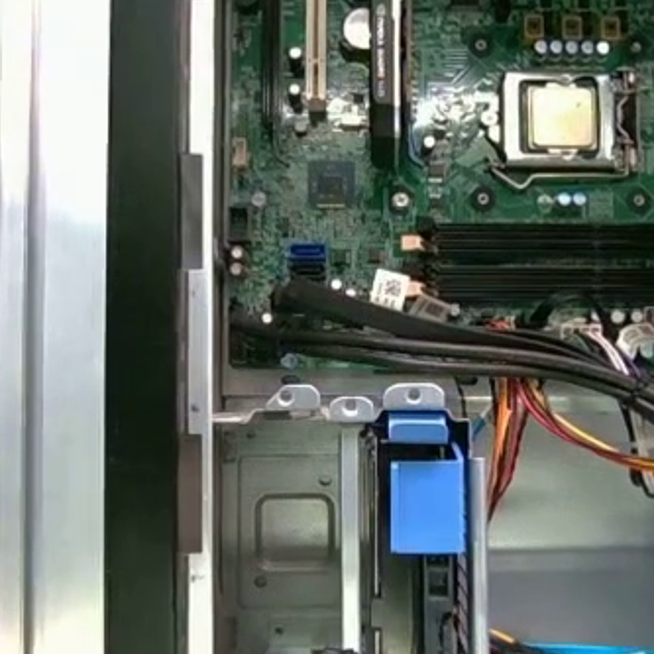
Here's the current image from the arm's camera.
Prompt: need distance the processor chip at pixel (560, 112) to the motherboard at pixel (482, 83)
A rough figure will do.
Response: 4 cm.

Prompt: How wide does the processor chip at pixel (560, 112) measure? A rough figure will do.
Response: 3 cm.

